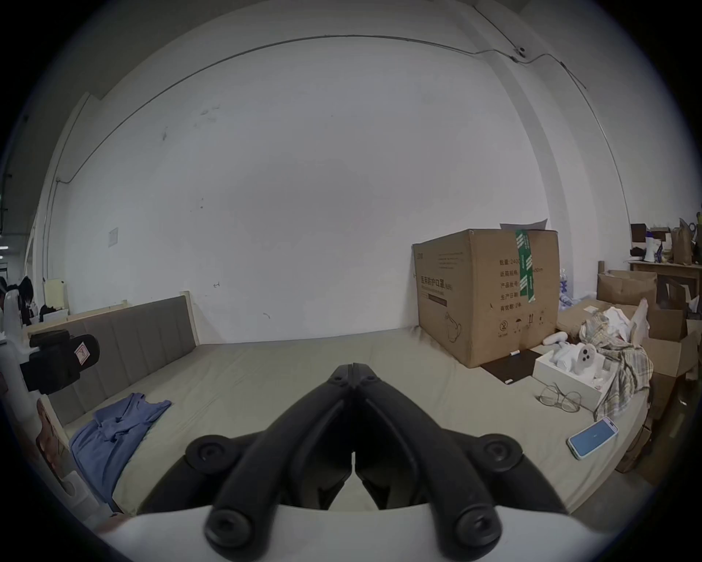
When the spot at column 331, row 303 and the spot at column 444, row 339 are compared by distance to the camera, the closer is the spot at column 444, row 339.
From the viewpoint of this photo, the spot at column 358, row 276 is 46.9 in away.
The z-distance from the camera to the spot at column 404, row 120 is 44.4 in.
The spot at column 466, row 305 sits 26.0 in from the camera.
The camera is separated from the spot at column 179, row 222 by 43.5 in.
